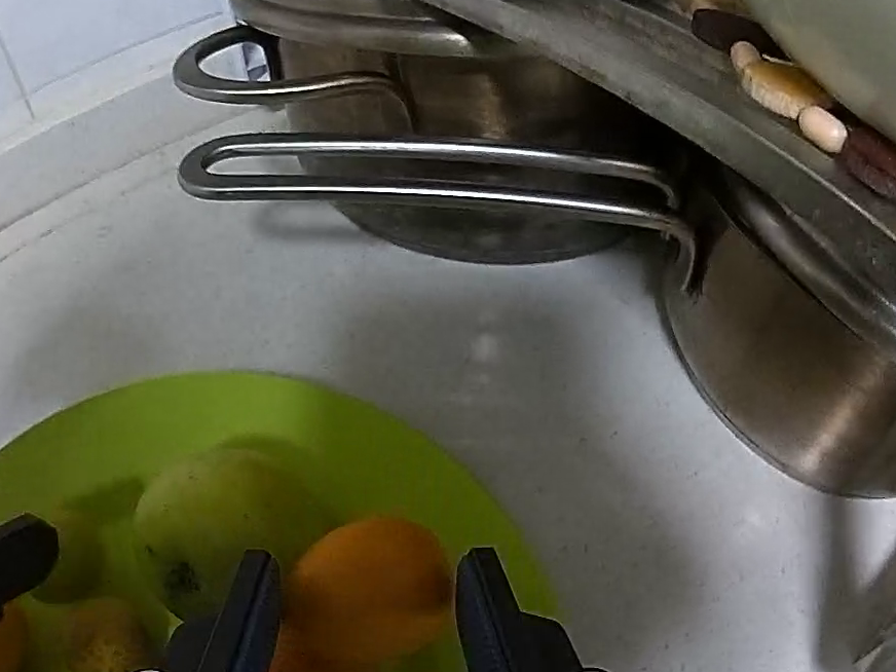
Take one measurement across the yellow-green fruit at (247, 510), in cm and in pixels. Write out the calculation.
Physical size ~ 4.1 cm
Endpoints: (150, 558), (300, 485)
Size in pixels = sqrt((300 - 150)**2 + (558 - 485)**2) = 167 px
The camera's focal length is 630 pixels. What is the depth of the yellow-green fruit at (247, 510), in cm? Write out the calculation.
Depth = focal length * physical size / size in pixels = 630 * 4.1 / 167 = 15.5 cm
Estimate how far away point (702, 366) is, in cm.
19.4
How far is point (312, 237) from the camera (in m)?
0.272
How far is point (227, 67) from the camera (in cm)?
31.7
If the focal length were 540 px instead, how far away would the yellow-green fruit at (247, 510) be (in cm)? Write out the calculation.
Depth = focal length * physical size / size in pixels = 540 * 4.1 / 167 = 13.3 cm
